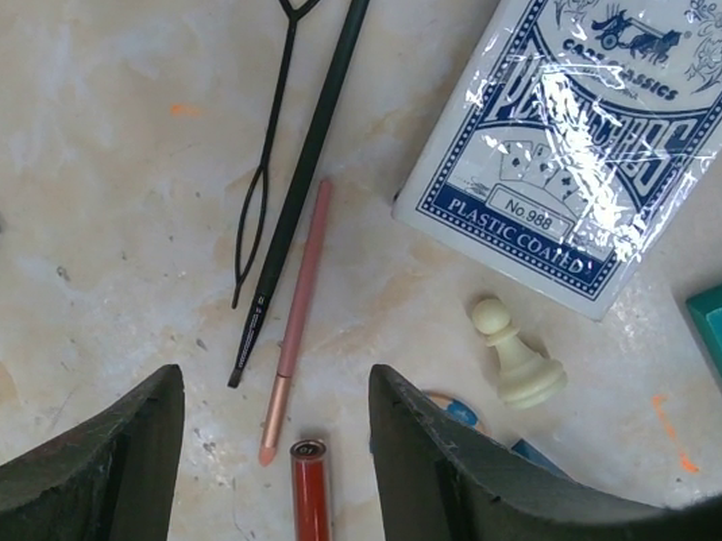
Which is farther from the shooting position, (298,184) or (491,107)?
(298,184)

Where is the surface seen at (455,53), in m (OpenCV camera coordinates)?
(0.026, -0.062, 0.173)

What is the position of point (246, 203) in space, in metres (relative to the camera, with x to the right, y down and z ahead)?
(-0.038, -0.022, 0.187)

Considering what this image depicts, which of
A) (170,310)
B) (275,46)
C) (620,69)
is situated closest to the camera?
(620,69)

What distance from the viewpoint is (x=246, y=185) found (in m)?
0.187

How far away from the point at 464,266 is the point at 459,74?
0.187 feet

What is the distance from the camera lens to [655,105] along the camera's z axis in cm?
15.5

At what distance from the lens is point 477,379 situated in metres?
0.197

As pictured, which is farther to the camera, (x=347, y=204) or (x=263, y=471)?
(x=263, y=471)

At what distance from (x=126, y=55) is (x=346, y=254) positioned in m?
0.094

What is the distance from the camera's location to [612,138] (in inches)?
6.19

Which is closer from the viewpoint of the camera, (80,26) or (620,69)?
(620,69)

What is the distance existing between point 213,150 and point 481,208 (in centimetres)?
8.5

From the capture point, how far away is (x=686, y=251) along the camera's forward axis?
0.597ft

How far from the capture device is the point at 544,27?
0.152 metres

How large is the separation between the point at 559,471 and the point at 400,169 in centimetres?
11.4

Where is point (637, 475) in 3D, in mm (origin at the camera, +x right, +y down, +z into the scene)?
(91, 68, 201)

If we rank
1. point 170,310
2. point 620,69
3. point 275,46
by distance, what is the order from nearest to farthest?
point 620,69 < point 275,46 < point 170,310

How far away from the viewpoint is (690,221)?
0.180 meters

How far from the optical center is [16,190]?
0.633ft

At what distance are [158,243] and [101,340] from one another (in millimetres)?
45

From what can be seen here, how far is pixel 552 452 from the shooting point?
20.1 cm

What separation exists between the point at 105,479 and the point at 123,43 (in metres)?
0.148
